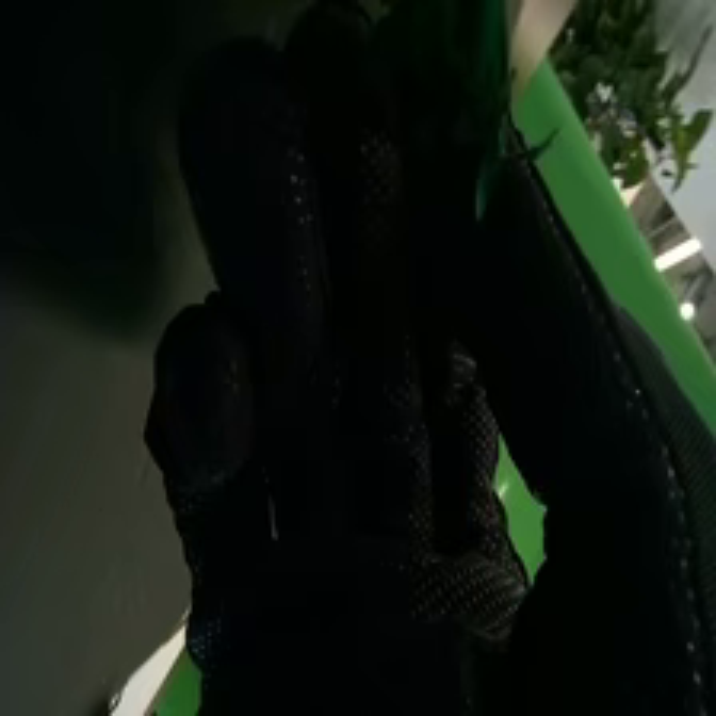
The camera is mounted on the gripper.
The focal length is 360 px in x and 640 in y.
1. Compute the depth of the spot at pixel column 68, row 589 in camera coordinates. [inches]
The spot at pixel column 68, row 589 has a depth from the camera of 7.7 in.
